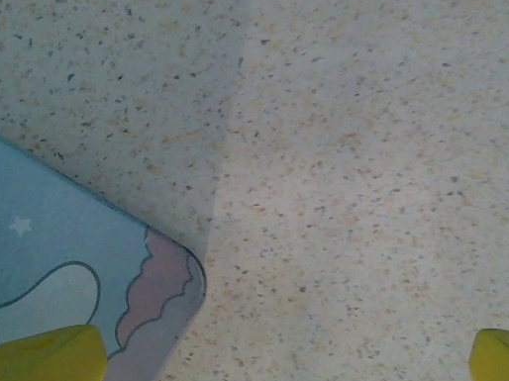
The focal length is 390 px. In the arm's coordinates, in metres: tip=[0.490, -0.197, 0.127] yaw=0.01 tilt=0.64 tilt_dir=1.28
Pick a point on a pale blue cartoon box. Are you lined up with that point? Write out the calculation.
Pale blue cartoon box: pixel (55, 259)
Going straight down, the gripper lands at: (241, 299)
Offset right in the picture ~ -0.064 m
Offset up in the picture ~ 0.020 m
Picture right, in the arm's axes = (cos(yaw), sin(yaw)) = (cos(0.01), sin(0.01)) = (1.000, 0.010)
Picture up, in the arm's axes = (-sin(yaw), cos(yaw)) = (-0.010, 1.000)
Move = offset right * picture right + offset up * picture up = -0.064 * (1.000, 0.010) + 0.020 * (-0.010, 1.000) = (-0.064, 0.019) m
Target = tip + move = (0.490, -0.197) + (-0.064, 0.019) = (0.426, -0.178) m
Distance to move = sqrt((-0.064)**2 + 0.019**2) = 0.067 m
Lined up (within 0.02 m)? 0.067 >= 0.02, so no
